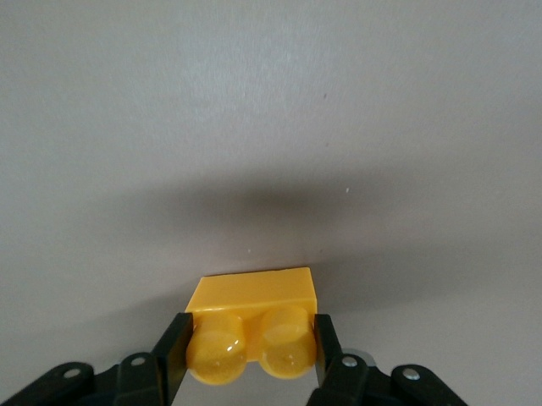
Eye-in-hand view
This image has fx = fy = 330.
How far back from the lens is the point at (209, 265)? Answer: 0.189 meters
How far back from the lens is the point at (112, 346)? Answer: 0.197 meters
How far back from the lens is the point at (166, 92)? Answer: 0.167 meters
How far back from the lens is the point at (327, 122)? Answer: 0.174 meters
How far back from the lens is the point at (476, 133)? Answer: 0.179 meters
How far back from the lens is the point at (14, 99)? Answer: 0.165 meters
